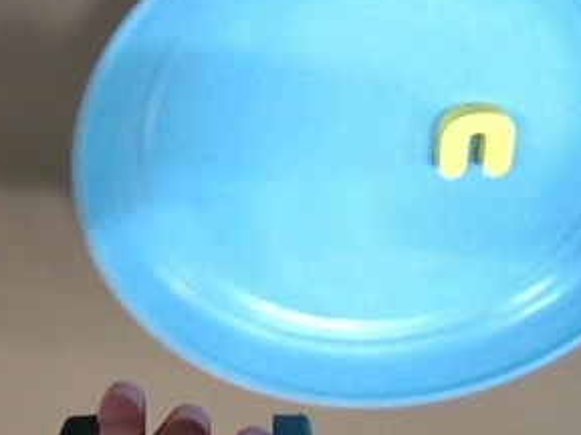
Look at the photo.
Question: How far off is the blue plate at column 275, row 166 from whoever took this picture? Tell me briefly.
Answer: Somewhere near 10.3 inches.

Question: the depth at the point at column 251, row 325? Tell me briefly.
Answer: About 11.8 inches from the camera.

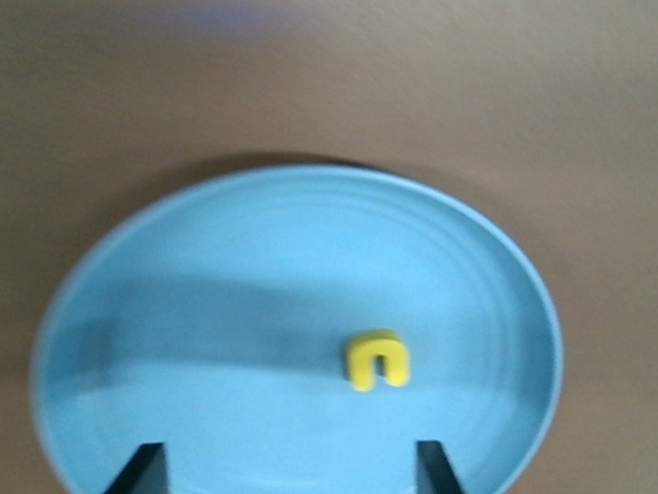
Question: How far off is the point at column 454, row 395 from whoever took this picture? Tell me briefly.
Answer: Somewhere near 8.9 inches.

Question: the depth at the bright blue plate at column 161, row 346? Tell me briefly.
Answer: About 7.9 inches from the camera.

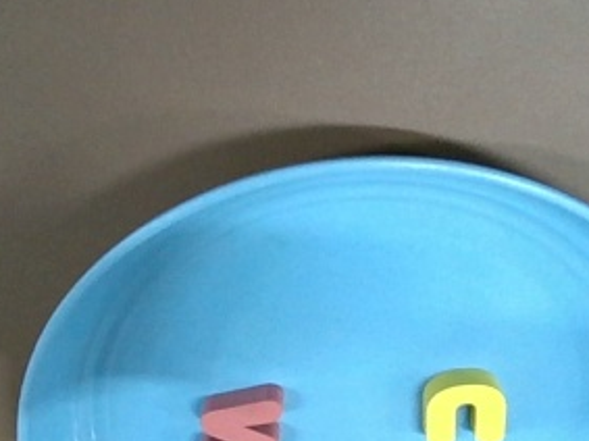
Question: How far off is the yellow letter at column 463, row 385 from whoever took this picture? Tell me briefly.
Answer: Somewhere near 8.9 inches.

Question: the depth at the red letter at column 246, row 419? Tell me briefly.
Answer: About 9.1 inches from the camera.

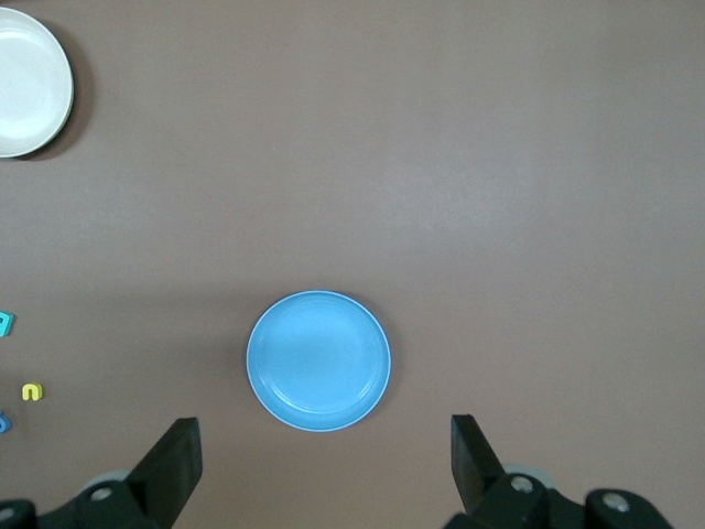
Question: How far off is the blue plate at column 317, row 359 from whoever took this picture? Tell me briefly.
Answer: Somewhere near 23.6 inches.

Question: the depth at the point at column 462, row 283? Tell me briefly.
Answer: About 23.3 inches from the camera.

